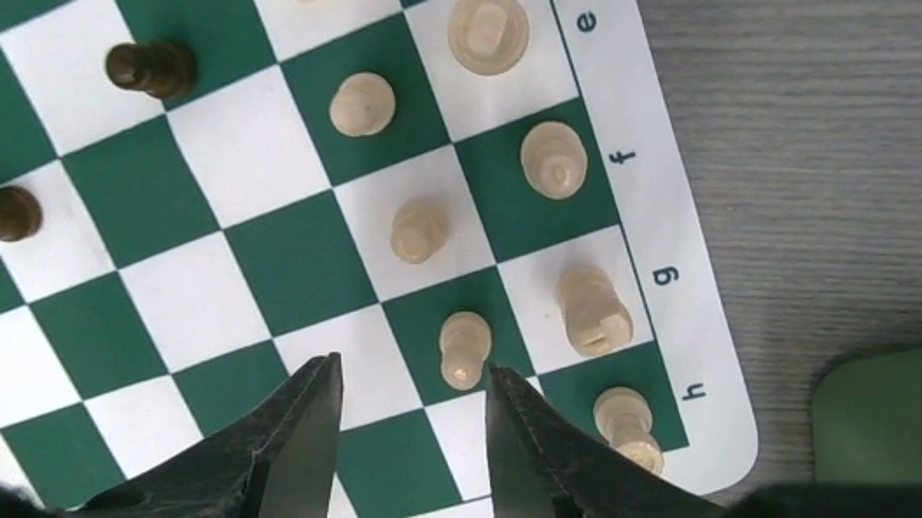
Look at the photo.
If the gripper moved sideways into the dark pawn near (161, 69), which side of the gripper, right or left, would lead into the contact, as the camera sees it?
left
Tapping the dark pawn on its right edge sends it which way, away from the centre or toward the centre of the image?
away from the centre
